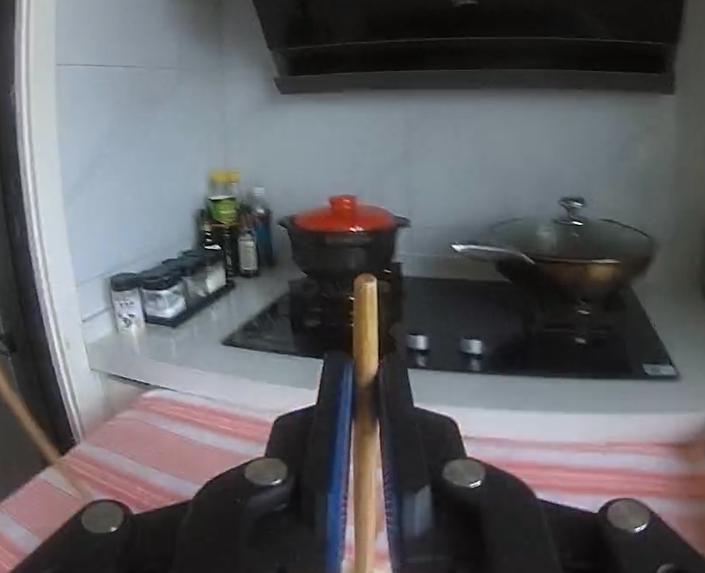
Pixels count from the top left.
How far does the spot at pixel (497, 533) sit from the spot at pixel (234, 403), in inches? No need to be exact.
30 inches
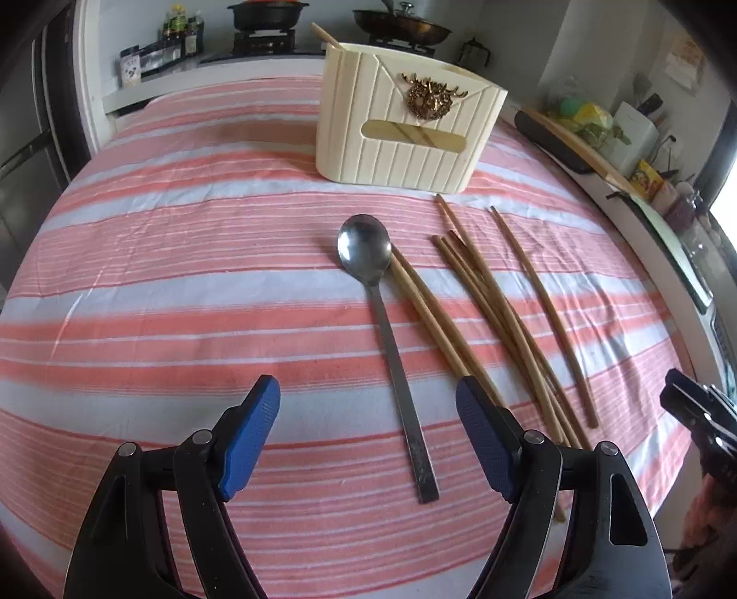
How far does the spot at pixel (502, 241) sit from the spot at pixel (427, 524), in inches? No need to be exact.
9 inches
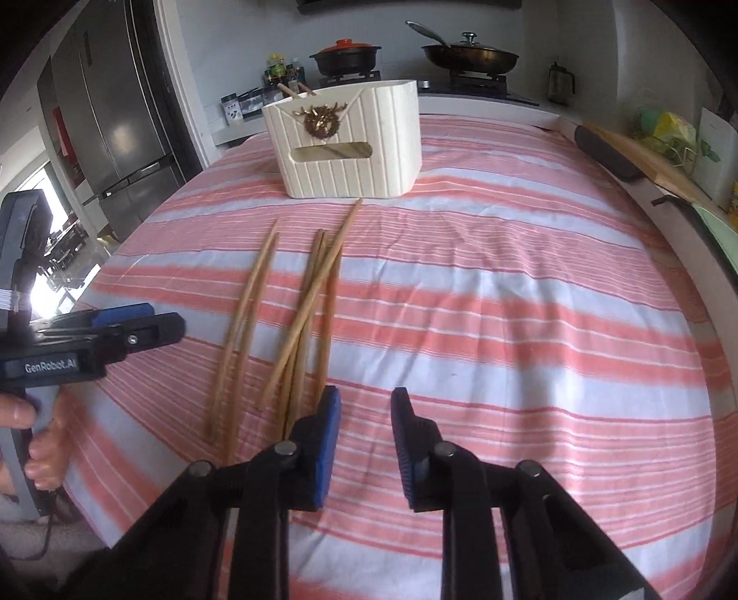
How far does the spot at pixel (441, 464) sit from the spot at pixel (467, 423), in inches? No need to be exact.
3 inches
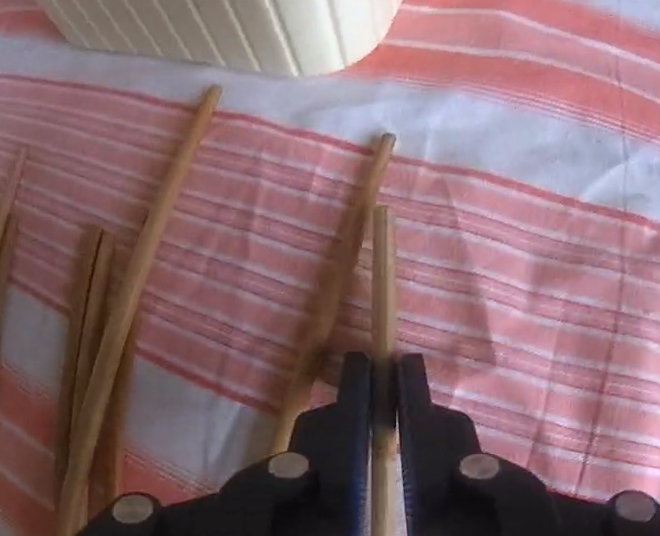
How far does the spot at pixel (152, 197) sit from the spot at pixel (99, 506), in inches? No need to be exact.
4 inches
